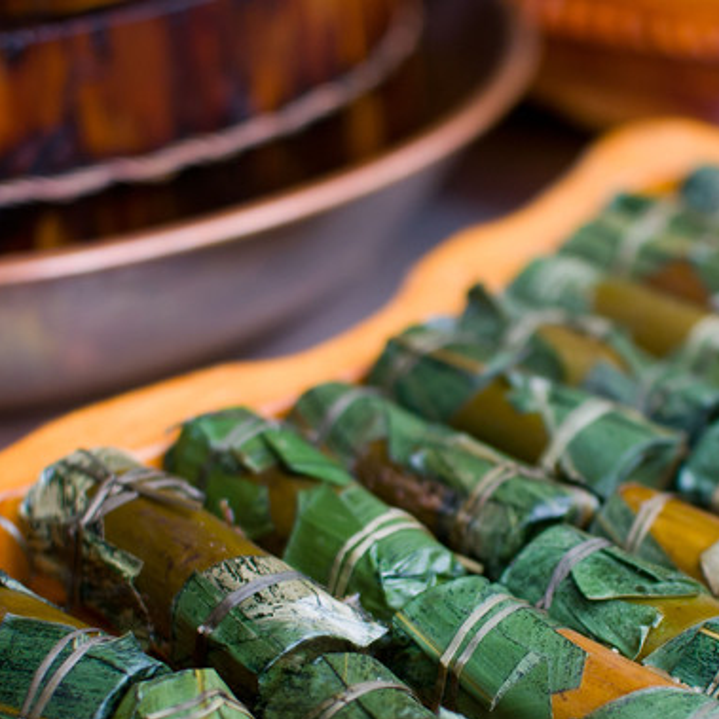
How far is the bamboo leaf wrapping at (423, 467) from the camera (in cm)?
83.9
